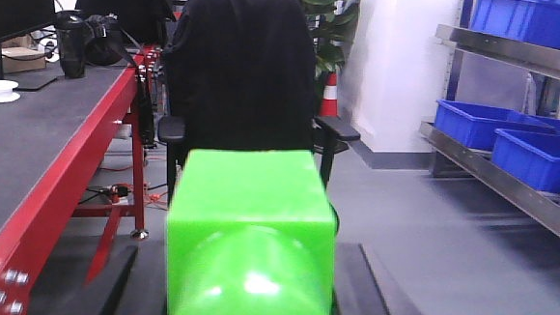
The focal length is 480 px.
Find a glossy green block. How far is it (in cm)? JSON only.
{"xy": [252, 219], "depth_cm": 8.8}
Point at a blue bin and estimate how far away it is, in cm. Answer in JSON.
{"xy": [528, 156], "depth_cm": 193.0}
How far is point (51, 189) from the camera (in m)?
0.820
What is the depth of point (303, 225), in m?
0.088
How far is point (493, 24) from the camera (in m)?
2.054
